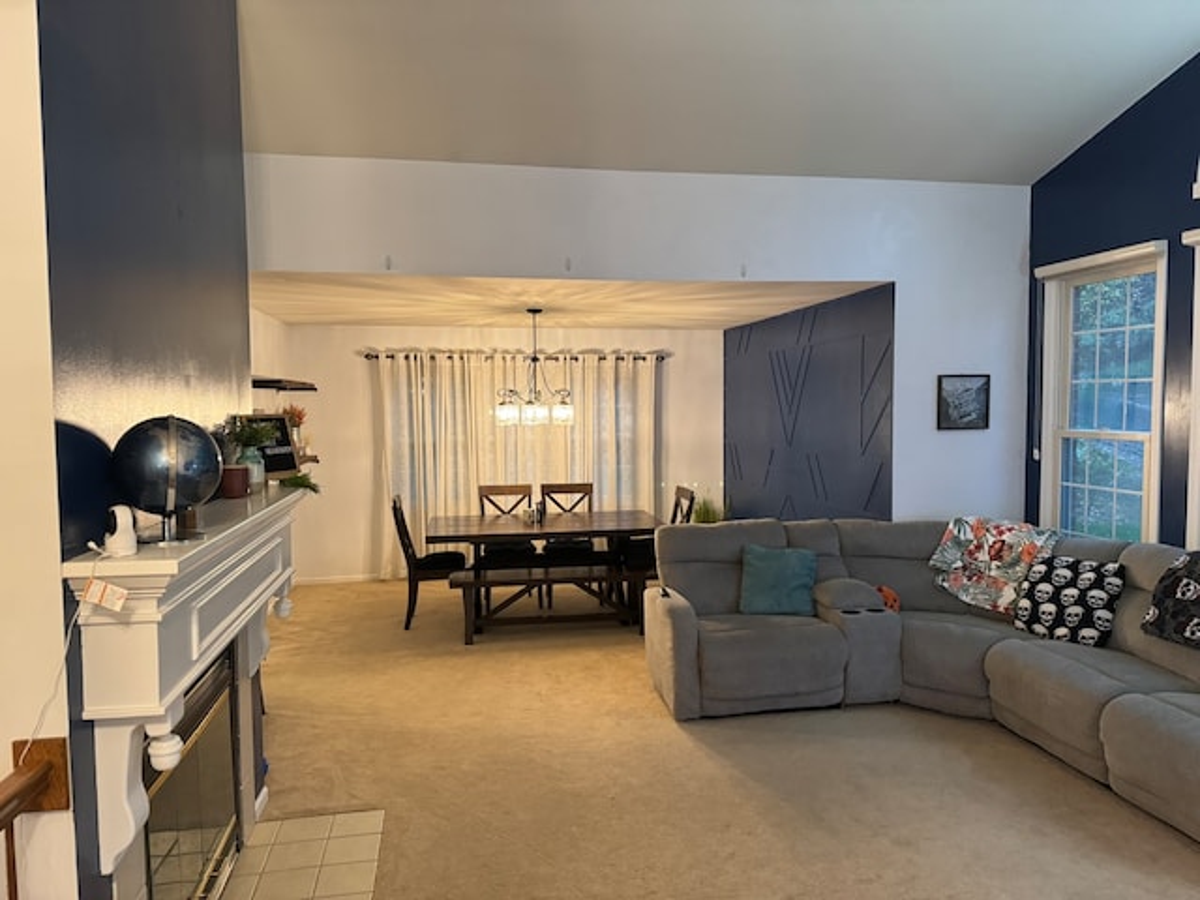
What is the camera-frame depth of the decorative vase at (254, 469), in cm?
280.7
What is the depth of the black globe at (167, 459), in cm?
173.1
